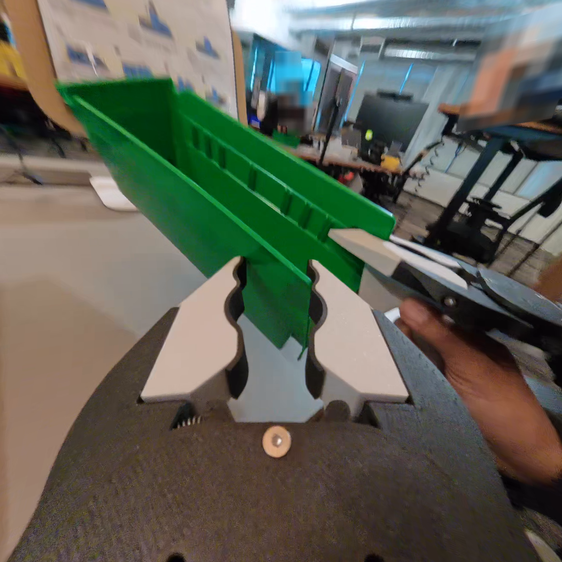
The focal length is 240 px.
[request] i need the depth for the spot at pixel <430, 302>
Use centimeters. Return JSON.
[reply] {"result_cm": 16.3}
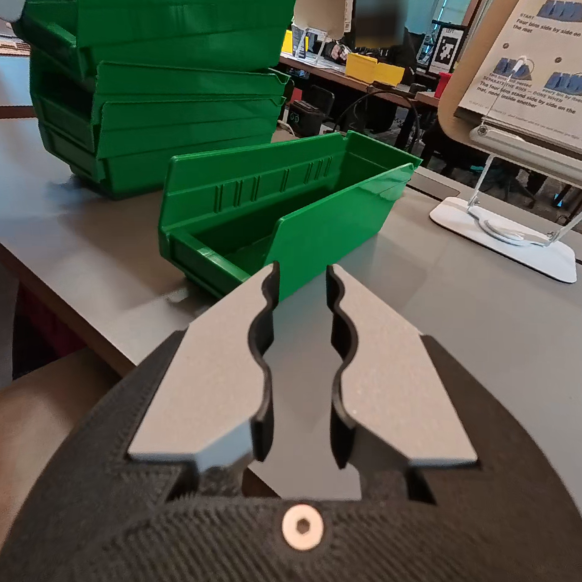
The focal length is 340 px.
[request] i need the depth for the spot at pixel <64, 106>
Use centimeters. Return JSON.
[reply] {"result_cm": 32.7}
